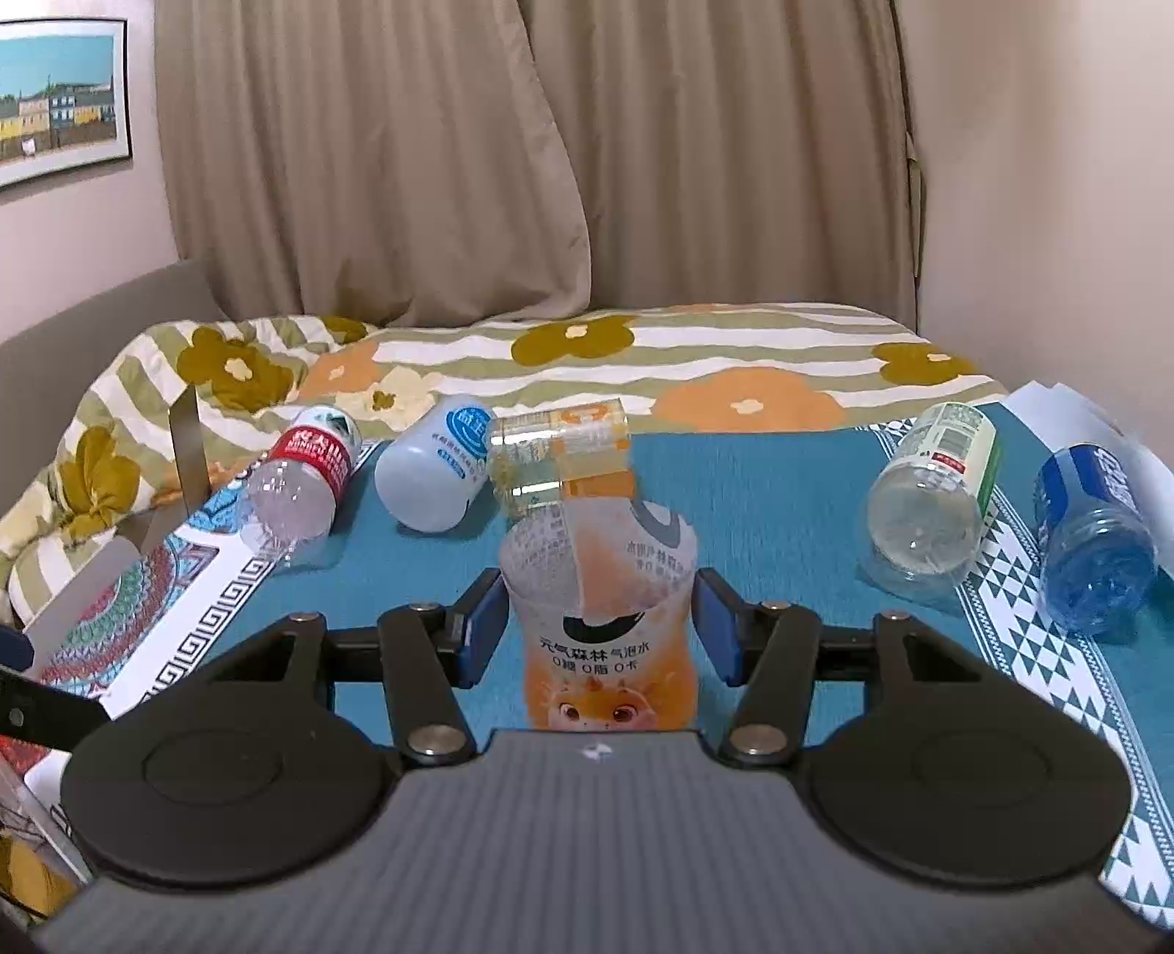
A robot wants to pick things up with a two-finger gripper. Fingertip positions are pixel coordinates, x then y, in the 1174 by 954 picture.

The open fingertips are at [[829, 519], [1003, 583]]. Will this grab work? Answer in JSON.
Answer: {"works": false, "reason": "misses"}

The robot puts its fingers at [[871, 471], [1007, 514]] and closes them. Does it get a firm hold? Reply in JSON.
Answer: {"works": true}

